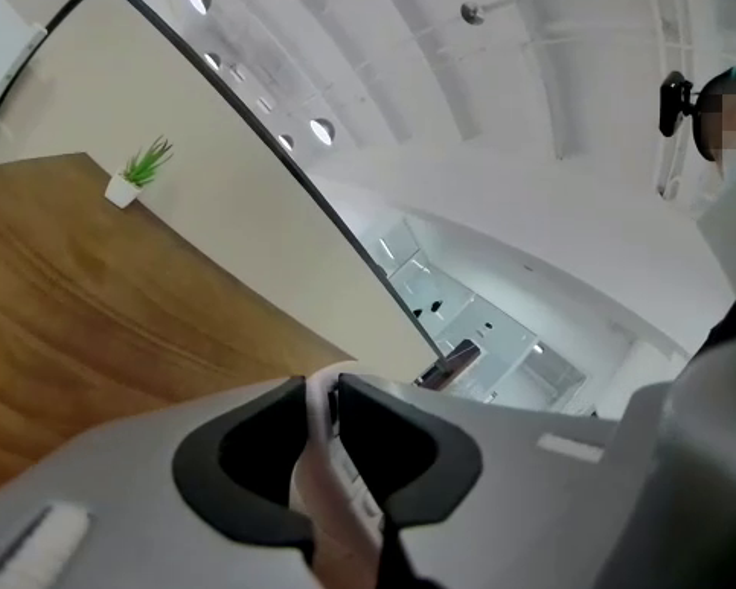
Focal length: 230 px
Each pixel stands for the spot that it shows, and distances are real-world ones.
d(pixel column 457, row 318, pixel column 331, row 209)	3.93 m
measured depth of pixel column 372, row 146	4.40 m
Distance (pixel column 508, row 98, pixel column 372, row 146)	3.04 m
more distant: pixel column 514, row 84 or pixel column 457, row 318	Pixel column 457, row 318
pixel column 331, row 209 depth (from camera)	0.51 m
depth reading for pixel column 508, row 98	1.99 m
